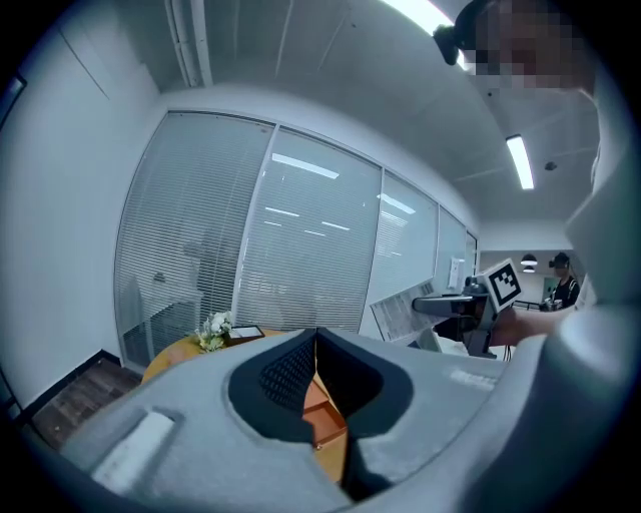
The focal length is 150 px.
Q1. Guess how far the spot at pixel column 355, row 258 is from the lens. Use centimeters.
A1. approximately 136 cm

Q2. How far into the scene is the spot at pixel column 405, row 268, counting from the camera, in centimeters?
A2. approximately 159 cm

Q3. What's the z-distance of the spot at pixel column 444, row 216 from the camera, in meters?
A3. approximately 1.96 m

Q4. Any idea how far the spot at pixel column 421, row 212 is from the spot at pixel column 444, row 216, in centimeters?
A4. approximately 67 cm

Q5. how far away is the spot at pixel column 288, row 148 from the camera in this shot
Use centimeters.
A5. approximately 115 cm

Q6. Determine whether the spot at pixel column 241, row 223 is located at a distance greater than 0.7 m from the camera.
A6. yes

